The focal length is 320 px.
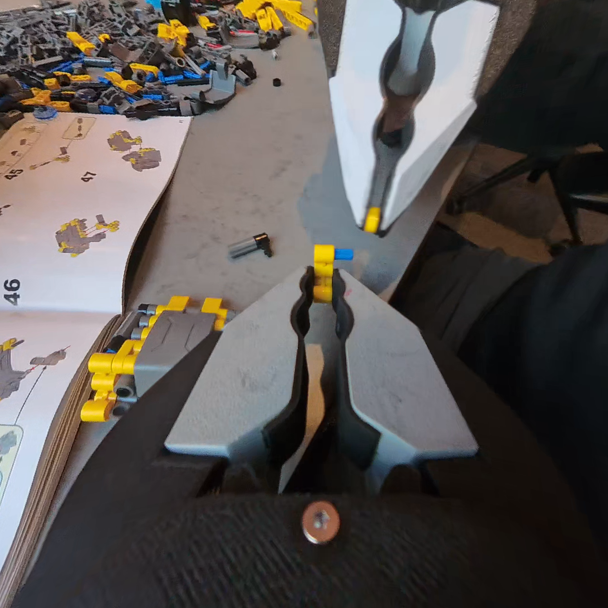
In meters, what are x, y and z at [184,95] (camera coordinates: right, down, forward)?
(-0.096, -0.171, 0.266)

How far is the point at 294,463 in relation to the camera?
12.8 cm

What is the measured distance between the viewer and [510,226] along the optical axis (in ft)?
3.588

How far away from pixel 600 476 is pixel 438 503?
0.387ft

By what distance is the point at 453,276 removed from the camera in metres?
0.290

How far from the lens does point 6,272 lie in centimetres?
16.5

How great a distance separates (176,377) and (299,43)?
391 millimetres

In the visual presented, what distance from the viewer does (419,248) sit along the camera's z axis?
191 mm

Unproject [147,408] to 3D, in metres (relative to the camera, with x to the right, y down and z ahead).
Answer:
(-0.035, 0.024, 0.075)

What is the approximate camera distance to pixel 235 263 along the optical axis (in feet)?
0.596

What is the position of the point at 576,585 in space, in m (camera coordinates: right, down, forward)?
(0.040, 0.041, 0.043)

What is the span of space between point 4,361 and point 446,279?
0.302 meters

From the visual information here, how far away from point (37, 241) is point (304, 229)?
140 millimetres

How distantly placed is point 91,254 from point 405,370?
0.166 metres

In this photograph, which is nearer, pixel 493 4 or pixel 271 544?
pixel 271 544

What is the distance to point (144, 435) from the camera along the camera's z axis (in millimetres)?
69

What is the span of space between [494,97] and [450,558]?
0.297 m

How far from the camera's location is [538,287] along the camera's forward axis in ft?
0.648

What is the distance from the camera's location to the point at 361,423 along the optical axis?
0.069 meters
